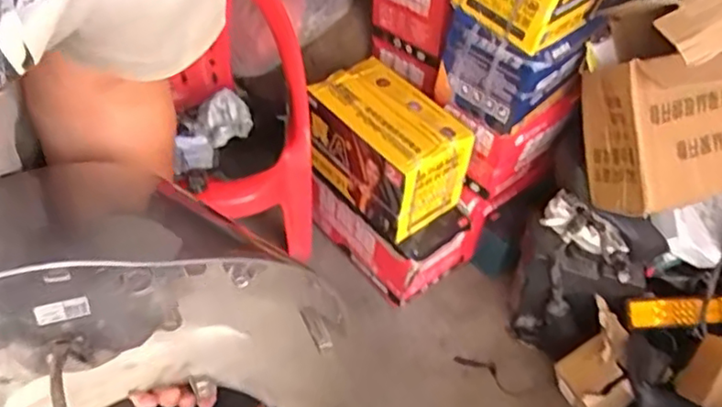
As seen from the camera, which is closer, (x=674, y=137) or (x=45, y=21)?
(x=45, y=21)

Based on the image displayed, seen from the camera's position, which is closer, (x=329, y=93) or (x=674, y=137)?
(x=674, y=137)

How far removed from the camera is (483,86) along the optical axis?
1255 mm

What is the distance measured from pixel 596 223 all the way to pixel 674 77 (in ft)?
1.076

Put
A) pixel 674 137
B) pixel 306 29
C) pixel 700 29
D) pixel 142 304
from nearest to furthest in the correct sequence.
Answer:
pixel 142 304 < pixel 700 29 < pixel 674 137 < pixel 306 29

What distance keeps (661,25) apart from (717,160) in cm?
32.2

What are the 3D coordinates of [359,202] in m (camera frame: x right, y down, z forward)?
(-0.003, -0.003, 1.401)

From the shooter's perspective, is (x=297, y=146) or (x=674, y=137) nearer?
(x=674, y=137)

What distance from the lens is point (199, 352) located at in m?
0.633

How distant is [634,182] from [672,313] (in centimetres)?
37.2

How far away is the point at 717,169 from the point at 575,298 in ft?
1.229

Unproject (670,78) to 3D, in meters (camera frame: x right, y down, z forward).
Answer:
(0.521, -0.211, 1.062)

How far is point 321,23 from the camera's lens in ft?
4.993

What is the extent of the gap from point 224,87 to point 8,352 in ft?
3.358

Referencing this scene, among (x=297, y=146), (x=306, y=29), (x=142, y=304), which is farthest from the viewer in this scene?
(x=306, y=29)

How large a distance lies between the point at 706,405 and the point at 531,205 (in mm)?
520

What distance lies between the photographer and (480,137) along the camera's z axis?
131.9 cm

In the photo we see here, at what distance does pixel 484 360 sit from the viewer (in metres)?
1.401

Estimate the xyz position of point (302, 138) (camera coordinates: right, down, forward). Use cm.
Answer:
(-12.5, -13.9, 135.9)

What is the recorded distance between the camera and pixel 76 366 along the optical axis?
42.6cm

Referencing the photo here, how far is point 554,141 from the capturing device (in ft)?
4.677

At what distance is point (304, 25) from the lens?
1.519m

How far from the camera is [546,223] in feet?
4.268
